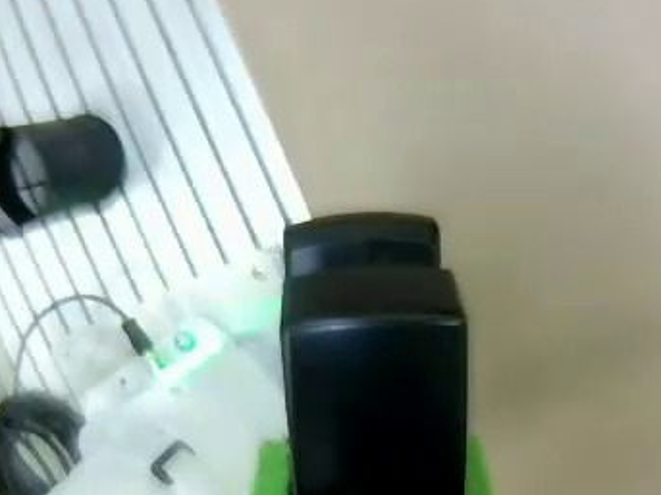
What's farther from the viewpoint: the spot at [180, 339] or the black stapler at [372, 345]? The spot at [180, 339], it's more distant.
Of the two, the spot at [251, 8] and the spot at [78, 18], which is closest to the camera? The spot at [251, 8] sits closer.
How far is the spot at [191, 266] from where the picture was taken (meters)? No need to be exact. 0.53 meters from the camera.
